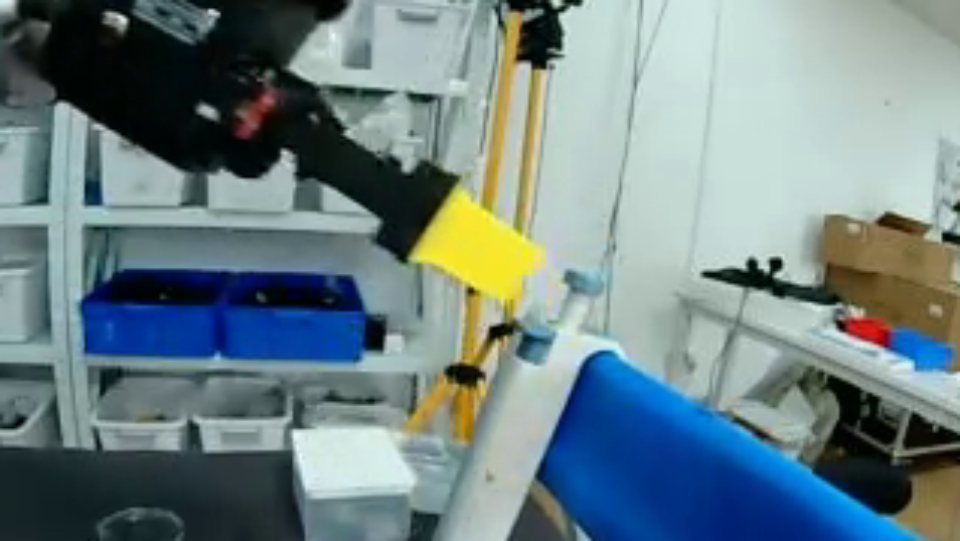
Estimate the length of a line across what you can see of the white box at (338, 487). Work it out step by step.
Actual size ≈ 10.8 cm
Edges: (297, 490), (415, 484)
Apparent size = √((415 - 297)² + (490 - 484)²) = 118 px
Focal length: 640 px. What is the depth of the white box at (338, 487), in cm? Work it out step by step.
Distance = focal length · actual size / apparent size = 640 · 10.8 / 118 = 58.6 cm
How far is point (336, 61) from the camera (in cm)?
168.0
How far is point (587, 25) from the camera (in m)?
2.35
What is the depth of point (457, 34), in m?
1.70
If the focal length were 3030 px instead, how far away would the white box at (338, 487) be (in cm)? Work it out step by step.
Distance = focal length · actual size / apparent size = 3030 · 10.8 / 118 = 277.3 cm
